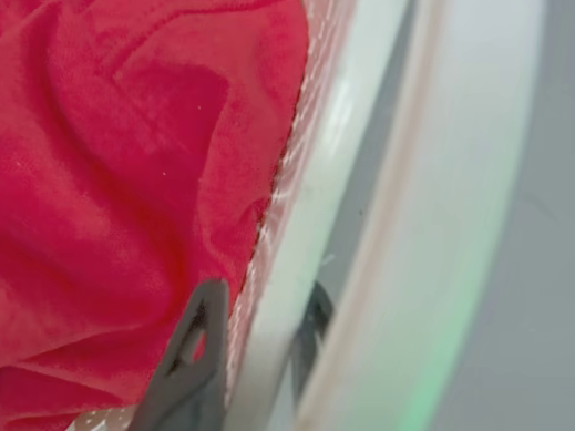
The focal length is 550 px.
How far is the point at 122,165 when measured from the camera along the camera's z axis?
179 mm

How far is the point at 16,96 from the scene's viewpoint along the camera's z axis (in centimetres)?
16.5

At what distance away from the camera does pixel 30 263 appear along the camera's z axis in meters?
0.170

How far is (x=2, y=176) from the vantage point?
0.533 feet

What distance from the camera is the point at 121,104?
0.178 metres

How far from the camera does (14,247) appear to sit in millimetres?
171

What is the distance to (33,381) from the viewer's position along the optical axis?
7.11 inches
